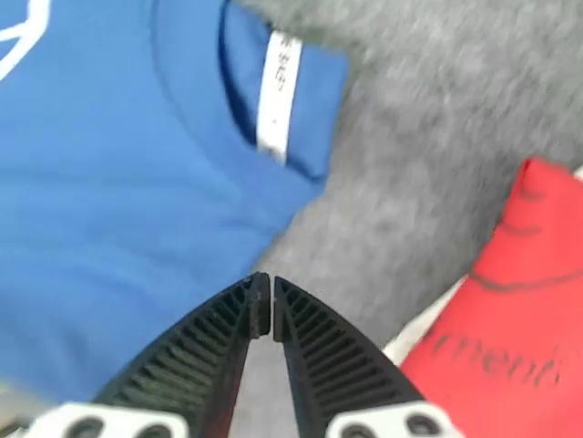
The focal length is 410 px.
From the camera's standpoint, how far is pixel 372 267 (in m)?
0.195

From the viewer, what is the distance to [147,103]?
163mm

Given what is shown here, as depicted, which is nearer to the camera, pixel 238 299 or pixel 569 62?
pixel 238 299

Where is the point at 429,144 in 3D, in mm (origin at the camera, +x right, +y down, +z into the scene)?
(53, -31, 170)

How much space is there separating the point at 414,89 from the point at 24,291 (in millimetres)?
202

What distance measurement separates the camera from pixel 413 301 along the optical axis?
20.3 cm

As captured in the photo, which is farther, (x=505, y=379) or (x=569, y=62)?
(x=505, y=379)

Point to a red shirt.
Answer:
[510,301]

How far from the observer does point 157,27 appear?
0.152 metres

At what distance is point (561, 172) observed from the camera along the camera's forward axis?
6.03 inches

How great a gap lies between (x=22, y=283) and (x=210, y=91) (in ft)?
0.438

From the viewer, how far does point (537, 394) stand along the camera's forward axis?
0.184m

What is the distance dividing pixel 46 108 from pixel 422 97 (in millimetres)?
148

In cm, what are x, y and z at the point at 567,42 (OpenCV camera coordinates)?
(10.1, -6.7, 15.5)

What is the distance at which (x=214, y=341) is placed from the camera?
0.331ft

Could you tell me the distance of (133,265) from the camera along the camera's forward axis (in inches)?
7.65

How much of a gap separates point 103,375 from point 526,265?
215 mm

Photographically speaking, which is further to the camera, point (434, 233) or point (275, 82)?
point (434, 233)
